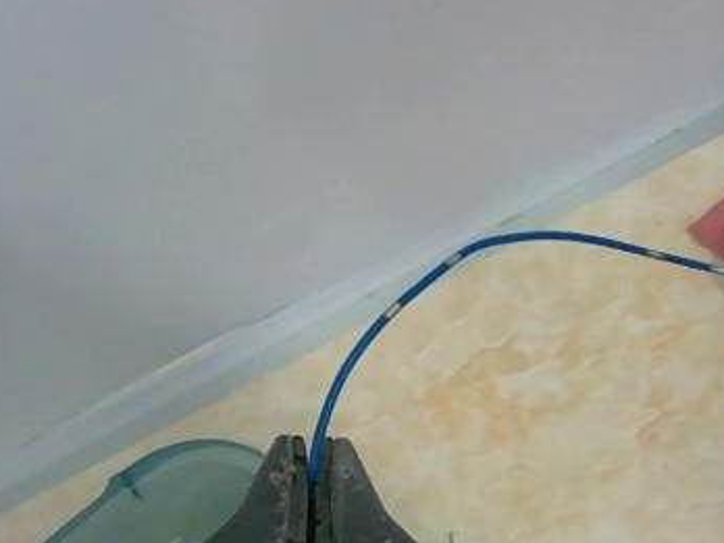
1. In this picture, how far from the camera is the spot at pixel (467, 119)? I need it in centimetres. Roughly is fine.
62
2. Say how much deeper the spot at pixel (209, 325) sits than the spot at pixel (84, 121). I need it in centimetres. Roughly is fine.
16
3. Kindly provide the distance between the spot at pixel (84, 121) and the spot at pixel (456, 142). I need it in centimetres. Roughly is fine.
26
